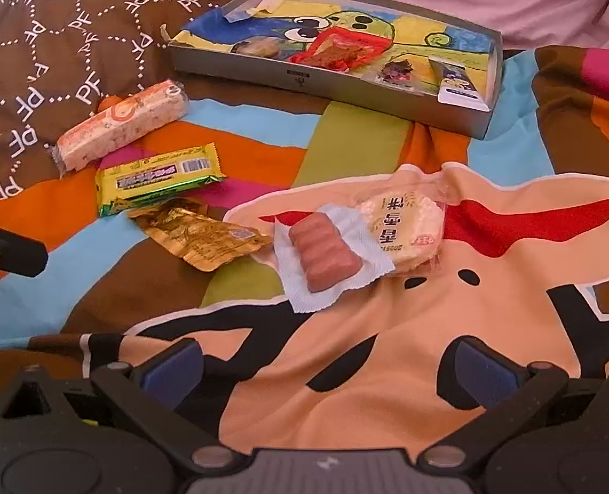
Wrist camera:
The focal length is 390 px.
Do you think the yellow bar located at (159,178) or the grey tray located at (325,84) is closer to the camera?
The yellow bar
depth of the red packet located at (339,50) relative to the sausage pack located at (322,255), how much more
159 mm
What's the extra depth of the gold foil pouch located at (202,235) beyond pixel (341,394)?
76 mm
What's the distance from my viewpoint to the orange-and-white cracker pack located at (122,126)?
311 mm
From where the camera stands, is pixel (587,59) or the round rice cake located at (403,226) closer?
The round rice cake located at (403,226)
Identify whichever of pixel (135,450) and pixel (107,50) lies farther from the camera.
Pixel (107,50)
